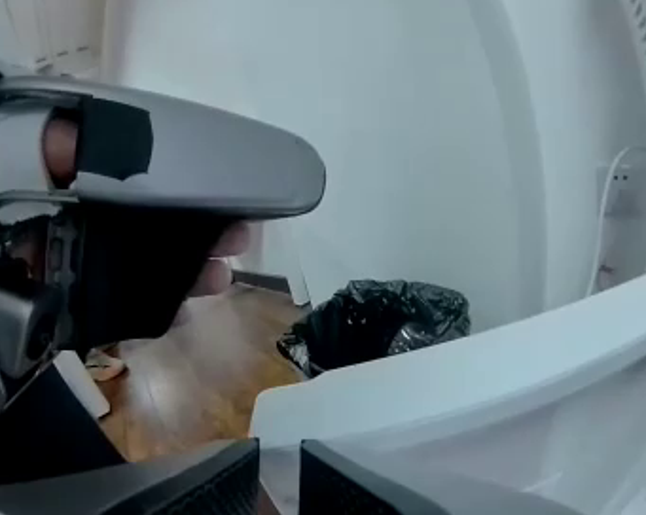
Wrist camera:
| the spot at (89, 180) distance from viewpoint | 0.06 m |
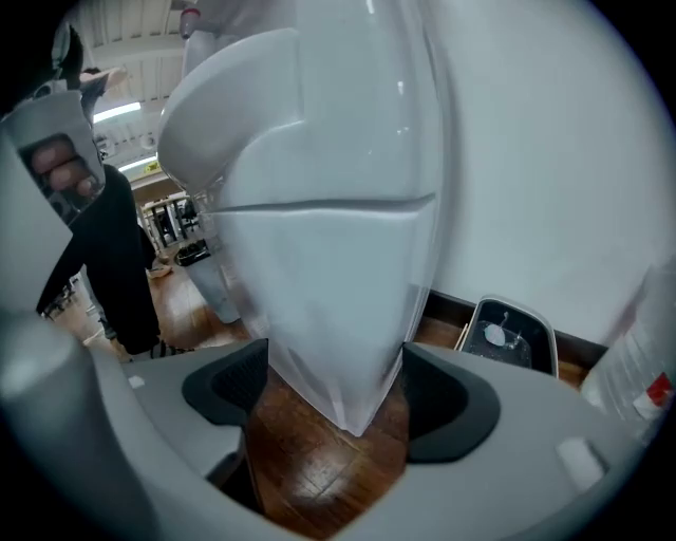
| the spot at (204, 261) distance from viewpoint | 0.37 m |
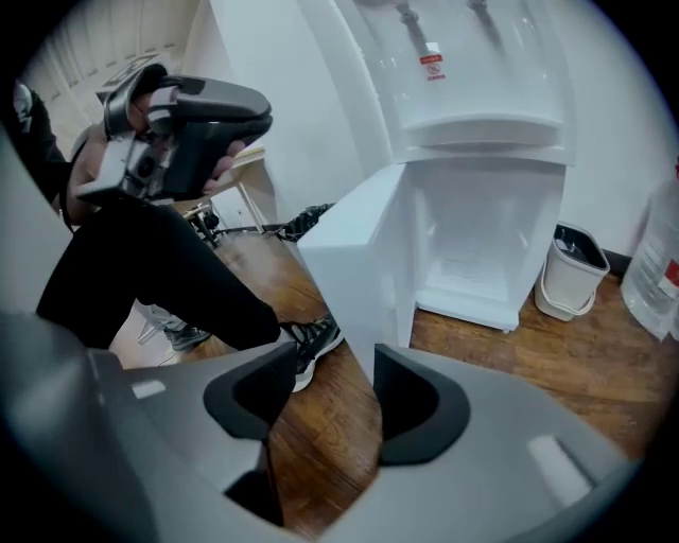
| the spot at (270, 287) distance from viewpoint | 0.86 m |
